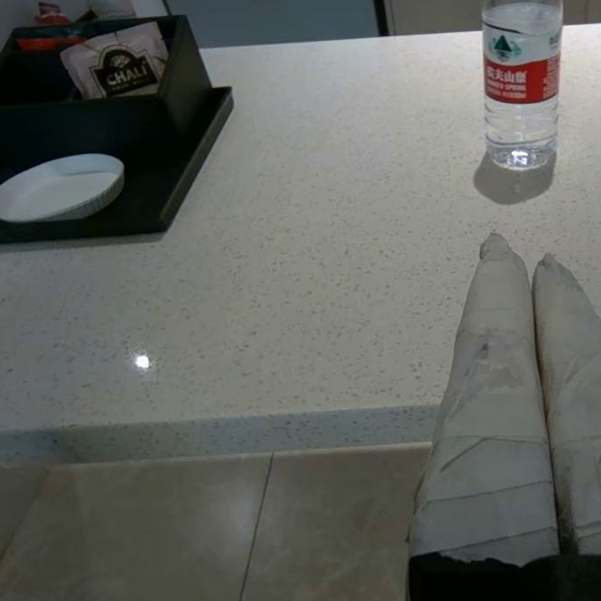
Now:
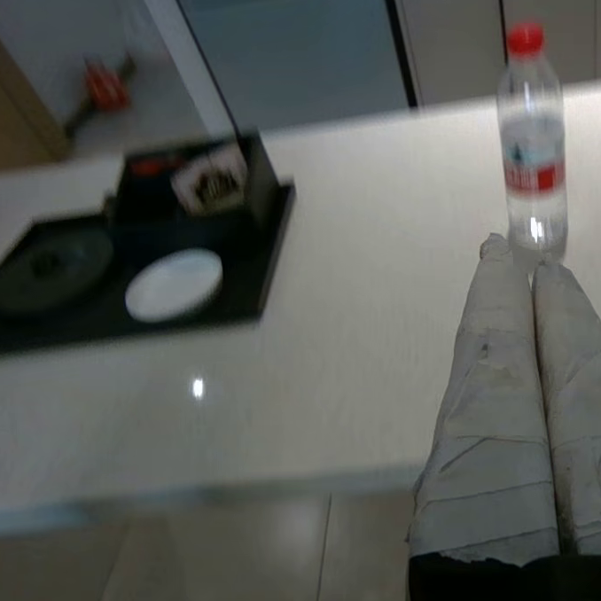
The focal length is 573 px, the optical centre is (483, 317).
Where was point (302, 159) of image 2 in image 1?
[246, 68]
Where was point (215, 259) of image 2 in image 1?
[118, 166]
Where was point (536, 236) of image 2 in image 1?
[518, 157]
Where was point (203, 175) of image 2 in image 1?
[108, 57]
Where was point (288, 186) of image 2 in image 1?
[223, 91]
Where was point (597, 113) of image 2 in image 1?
[594, 44]
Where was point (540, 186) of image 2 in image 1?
[528, 86]
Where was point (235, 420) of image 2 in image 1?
[108, 351]
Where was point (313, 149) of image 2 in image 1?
[260, 58]
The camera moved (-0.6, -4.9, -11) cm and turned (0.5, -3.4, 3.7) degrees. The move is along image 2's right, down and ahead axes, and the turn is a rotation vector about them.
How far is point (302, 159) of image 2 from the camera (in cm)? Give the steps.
Same point in image 1: (246, 68)
Lens distortion: small
With the camera's turn undone = (246, 68) rotated by (-0.5, 3.4, -3.7) degrees = (271, 94)
Shift in y = 94 - 159 = -65 px
Pixels from centre = 94 - 317 = -223 px
Depth = (focal length × move down - pixels from centre × move ahead) / shift = (573 × (-4.9) - (-223) × (-11)) / (-65) = (-2807.7 - 2453) / (-65) = -5260.7 / (-65) = 80.9 cm
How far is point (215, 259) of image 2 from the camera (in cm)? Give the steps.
Same point in image 1: (118, 166)
Lens distortion: too large to triangulate
Depth ≈ 62.9 cm
